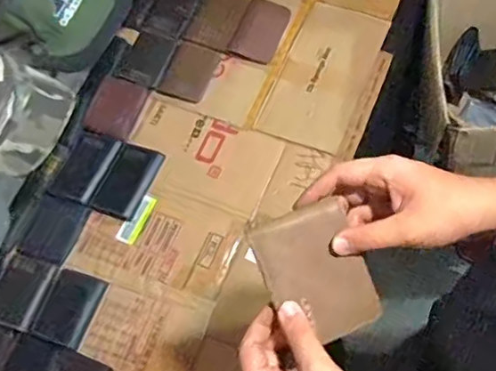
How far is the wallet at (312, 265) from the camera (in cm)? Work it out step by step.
Edge pixels: (292, 210), (341, 337)
True size ≈ 11.3 cm
Apparent size = sqrt((341 - 292)^2 + (337 - 210)^2) = 136 px
Focal length ≈ 540 px
Depth = focal length * true size / apparent size = 540 * 11.3 / 136 = 44.9 cm
